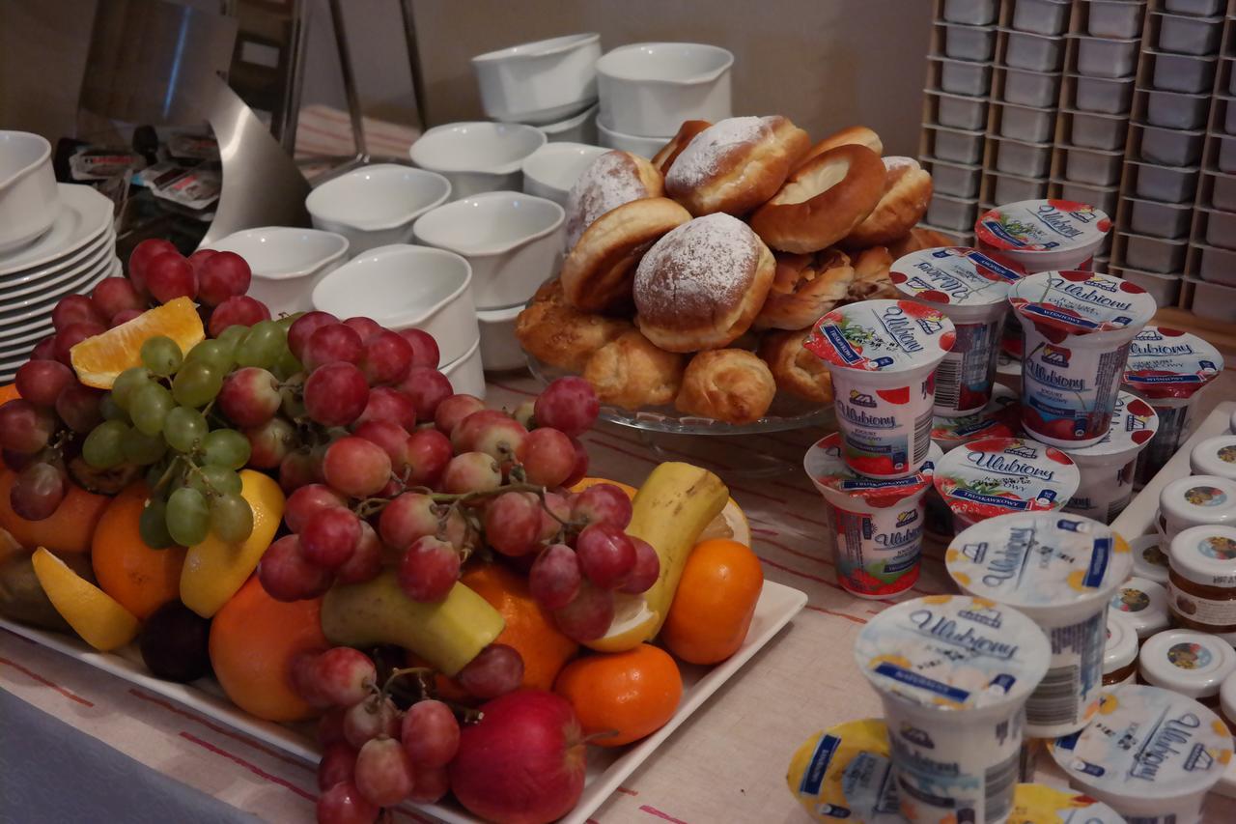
### how far away is the strawberry yogurt cup @ x=1076, y=352 from the camera in this shot
I need it in centimetres. Leave out the unit.
94.7

### how far away is the orange fruit @ x=265, y=651 from the camera in this shot
I need it in centimetres. Leave out the unit.
89.8

### how far away is the glazed bun @ x=736, y=164 from the camera in this shot
I need it in centimetres. Leave out the unit.
110.7

### how far away is the yogurt cup lid @ x=953, y=652 from the camera in this shot
I need it in centimetres. Leave out the unit.
72.3

### how far away is the yogurt cup @ x=1051, y=596 from the camera in this shot
I need it in centimetres. Leave out the unit.
75.0

### how far away is the white ceramic bowl @ x=407, y=294 from the camera in this shot
I need it in centimetres. Leave out the unit.
121.9

